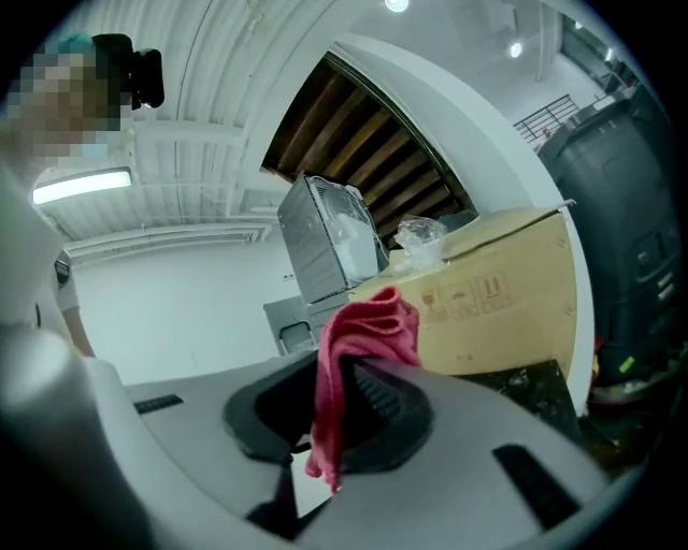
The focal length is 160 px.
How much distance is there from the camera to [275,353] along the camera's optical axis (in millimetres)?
2154

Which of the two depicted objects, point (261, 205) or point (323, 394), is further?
point (261, 205)

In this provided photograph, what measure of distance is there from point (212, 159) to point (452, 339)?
2293 mm

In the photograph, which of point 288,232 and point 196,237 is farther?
point 196,237

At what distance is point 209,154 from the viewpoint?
1.197 m

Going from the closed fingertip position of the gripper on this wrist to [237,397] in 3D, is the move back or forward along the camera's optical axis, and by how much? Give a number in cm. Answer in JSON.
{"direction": "back", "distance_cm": 5.7}

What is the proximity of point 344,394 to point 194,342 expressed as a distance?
2.507 m

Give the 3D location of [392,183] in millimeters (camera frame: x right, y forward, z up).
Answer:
(639, 1597, 1004)

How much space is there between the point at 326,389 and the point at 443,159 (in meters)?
2.307

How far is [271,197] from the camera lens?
2110 millimetres

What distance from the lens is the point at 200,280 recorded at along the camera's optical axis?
1941 mm

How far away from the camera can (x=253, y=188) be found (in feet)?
5.475

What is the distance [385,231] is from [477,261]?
2145 millimetres

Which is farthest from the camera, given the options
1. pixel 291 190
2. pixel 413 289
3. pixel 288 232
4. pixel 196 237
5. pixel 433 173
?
pixel 196 237

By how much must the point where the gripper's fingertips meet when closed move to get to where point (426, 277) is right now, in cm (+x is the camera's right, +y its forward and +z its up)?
(18.6, 18.7, 4.6)

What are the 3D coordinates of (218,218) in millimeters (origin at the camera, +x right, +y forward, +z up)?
(-1801, 2146, 867)

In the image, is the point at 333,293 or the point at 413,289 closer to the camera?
the point at 413,289

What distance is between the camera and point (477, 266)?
0.731ft

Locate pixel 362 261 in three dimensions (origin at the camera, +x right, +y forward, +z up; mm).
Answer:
(161, 925, 73)

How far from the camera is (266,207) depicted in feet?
6.751

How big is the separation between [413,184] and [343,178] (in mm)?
811

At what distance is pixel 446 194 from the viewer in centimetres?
157.7

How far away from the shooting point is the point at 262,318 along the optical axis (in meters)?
2.268

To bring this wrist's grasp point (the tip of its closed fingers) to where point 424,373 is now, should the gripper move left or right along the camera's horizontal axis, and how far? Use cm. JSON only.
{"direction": "right", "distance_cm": 5.3}

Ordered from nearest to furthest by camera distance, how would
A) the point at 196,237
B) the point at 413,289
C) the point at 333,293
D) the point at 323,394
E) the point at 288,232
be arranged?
1. the point at 323,394
2. the point at 413,289
3. the point at 333,293
4. the point at 288,232
5. the point at 196,237

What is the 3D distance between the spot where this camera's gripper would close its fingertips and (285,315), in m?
2.406

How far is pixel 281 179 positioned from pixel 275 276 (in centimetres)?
153.4
